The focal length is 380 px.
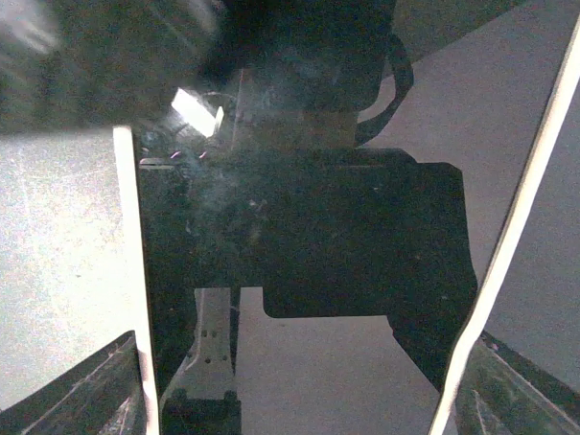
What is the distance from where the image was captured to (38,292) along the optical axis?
0.20 metres

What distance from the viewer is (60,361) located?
194 mm

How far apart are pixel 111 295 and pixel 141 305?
137mm

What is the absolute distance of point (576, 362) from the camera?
0.618 feet

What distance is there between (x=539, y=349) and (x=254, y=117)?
0.20 meters

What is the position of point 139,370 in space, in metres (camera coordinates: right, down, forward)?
(-0.035, 0.035, 0.085)

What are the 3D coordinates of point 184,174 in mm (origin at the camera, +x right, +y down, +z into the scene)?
(-20, -8, 72)

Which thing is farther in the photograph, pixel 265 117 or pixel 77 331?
pixel 77 331

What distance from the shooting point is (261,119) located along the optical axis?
73 millimetres

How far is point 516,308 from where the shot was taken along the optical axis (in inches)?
7.52

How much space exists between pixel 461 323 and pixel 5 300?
0.22m

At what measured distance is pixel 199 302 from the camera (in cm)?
8.1

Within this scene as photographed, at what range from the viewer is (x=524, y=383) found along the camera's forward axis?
6.4 centimetres

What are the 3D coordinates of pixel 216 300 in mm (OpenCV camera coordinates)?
(-16, 18, 82)

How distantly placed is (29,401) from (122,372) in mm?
19

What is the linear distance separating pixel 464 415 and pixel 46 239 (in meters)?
0.21

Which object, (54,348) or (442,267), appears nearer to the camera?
(442,267)

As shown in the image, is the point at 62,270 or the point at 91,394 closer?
the point at 91,394

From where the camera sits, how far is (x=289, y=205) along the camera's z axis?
7.8cm

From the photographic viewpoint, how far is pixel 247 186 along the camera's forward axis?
0.07 metres

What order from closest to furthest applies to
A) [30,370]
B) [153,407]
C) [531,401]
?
[531,401]
[153,407]
[30,370]

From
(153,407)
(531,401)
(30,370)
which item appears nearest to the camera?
(531,401)
